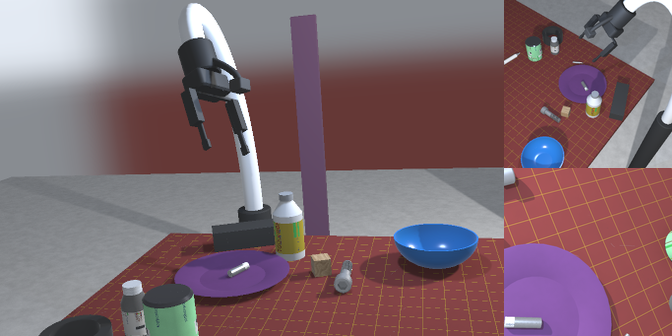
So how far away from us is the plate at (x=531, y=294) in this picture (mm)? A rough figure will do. 344
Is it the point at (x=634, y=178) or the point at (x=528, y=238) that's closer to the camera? point at (x=528, y=238)
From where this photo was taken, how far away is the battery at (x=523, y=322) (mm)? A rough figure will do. 319
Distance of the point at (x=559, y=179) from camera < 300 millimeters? no
